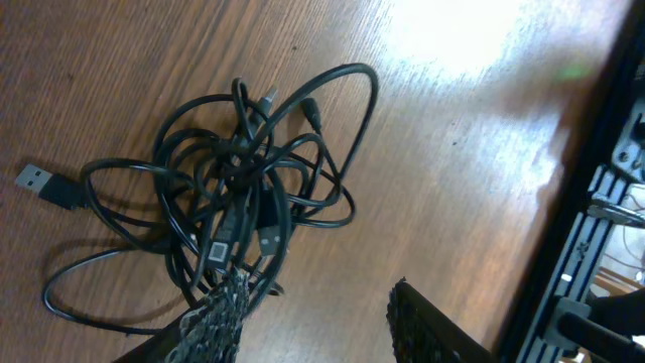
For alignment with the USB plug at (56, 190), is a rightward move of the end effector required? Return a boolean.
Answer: false
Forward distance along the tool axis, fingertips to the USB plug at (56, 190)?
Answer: 8.5cm ahead.
